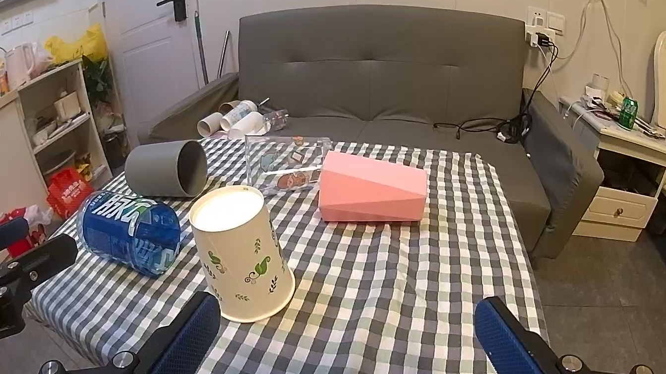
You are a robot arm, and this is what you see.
Width across the pink box, please.
A. 58 mm
B. 33 mm
-> A
Work out how far the pink box is from the camera's viewpoint.
A. 269 mm
B. 144 mm
C. 504 mm
-> A
how far away is the cup at <248, 273> from the camera in this shot
A. 189 mm
B. 92 mm
-> A
Length of the pink box (longest side)?
A. 198 mm
B. 417 mm
C. 94 mm
D. 878 mm
-> C
Tell which is farther away: the blue bottle or the grey cylinder.
A. the grey cylinder
B. the blue bottle
-> A
